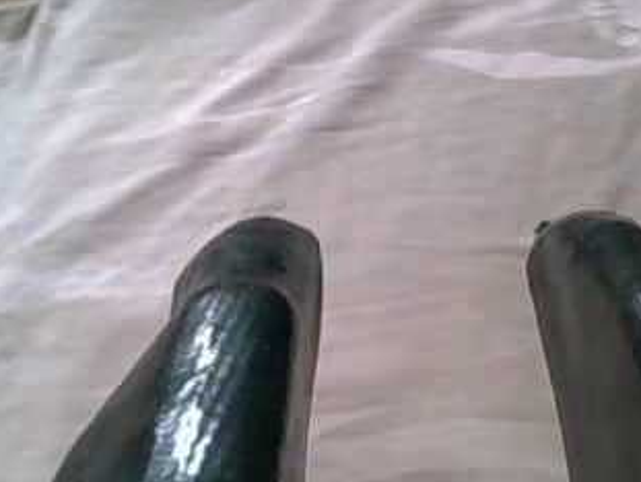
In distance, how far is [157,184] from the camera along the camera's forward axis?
1.095ft

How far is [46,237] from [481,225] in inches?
6.48

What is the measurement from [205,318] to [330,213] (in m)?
0.23

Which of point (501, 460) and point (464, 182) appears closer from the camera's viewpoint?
point (501, 460)

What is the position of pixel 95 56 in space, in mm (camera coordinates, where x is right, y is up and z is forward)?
(-106, 87, 403)

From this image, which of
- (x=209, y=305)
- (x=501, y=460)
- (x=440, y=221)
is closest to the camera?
(x=209, y=305)

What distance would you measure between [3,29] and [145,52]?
262 millimetres

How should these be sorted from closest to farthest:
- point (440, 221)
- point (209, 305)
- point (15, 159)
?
point (209, 305) < point (440, 221) < point (15, 159)

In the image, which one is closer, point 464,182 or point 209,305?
point 209,305

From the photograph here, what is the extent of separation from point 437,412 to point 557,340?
0.16m

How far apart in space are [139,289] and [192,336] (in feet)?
0.78

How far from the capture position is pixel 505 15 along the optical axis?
369 mm

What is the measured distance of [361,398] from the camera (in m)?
0.26

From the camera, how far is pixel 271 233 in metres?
0.09

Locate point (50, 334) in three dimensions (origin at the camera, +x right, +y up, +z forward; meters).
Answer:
(-0.091, -0.032, 0.295)

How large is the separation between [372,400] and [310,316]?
0.18 meters

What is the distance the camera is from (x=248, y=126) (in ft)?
1.13

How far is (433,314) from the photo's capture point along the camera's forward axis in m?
0.27

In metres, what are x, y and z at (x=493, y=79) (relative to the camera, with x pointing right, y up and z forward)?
(0.073, 0.068, 0.342)

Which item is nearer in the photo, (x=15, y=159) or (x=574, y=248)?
(x=574, y=248)

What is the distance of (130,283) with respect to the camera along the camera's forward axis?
0.30 m

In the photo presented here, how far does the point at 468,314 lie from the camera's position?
272mm

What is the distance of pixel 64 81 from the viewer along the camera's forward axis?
15.52 inches
